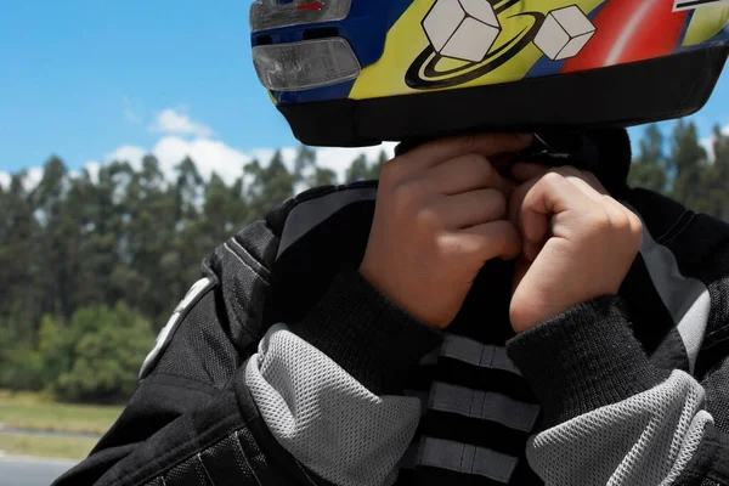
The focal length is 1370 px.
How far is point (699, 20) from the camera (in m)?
0.896
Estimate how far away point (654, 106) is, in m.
0.898
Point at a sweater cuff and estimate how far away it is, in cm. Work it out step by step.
Position in the image: (583, 360)
Edges: (520, 369), (644, 351)
Size in pixels = sqrt((644 - 520)^2 + (369 - 351)^2) = 125 px
Actual size ≈ 7.6 cm
Depth = focal length * actual size / size in pixels = 1370 * 7.6 / 125 = 83.3 cm
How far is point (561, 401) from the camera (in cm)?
83.5
